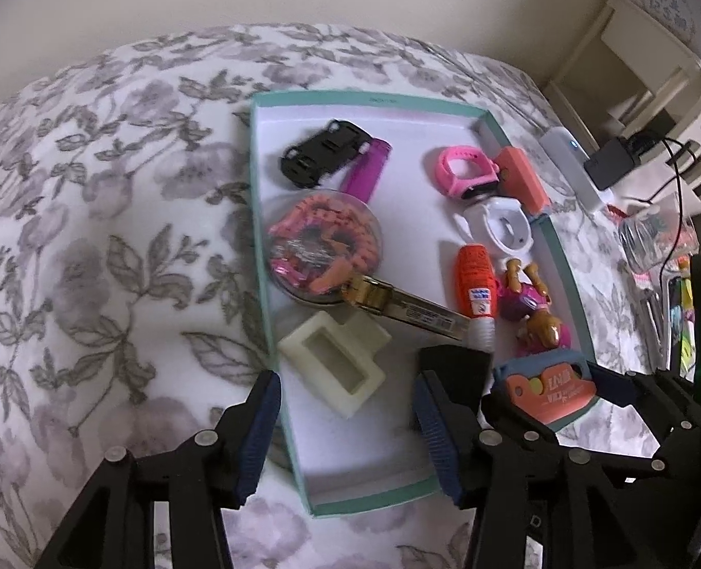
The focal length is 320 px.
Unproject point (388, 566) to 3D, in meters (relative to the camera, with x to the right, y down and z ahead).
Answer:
(0.025, 0.179, 0.140)

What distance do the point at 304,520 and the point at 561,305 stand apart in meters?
0.253

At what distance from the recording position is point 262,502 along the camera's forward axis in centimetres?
14.7

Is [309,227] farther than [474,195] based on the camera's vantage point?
No

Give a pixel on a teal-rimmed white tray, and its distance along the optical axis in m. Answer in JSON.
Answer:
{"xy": [263, 232], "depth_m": 0.178}

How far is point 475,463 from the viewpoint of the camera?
2.68 inches

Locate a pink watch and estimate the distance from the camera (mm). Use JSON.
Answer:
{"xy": [465, 170], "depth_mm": 266}

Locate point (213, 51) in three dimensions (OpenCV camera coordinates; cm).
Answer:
(-16.3, -28.6, 27.9)

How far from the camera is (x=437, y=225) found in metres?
0.234

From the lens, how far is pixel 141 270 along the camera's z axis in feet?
0.595

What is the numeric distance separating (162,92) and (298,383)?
315 millimetres

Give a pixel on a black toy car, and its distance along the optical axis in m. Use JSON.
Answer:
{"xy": [321, 151], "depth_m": 0.209}

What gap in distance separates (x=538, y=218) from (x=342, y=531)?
27.6 centimetres

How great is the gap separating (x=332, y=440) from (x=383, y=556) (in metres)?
0.090

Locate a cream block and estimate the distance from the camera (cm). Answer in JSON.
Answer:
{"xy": [342, 362], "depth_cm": 16.2}

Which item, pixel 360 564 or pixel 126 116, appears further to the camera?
pixel 126 116

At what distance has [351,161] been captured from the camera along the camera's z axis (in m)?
0.221

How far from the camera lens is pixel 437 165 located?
244mm

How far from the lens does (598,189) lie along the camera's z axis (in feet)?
0.925

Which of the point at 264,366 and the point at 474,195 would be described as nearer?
the point at 264,366

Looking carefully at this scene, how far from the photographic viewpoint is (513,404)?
133mm
